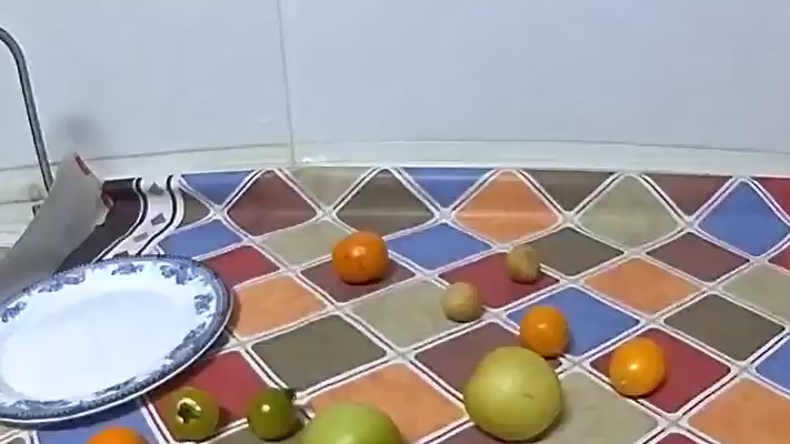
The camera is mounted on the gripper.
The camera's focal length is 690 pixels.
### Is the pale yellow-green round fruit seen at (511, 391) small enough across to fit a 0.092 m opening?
Yes.

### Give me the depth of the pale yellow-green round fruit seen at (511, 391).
Around 0.343 m.

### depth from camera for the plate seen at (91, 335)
Around 0.461 m.

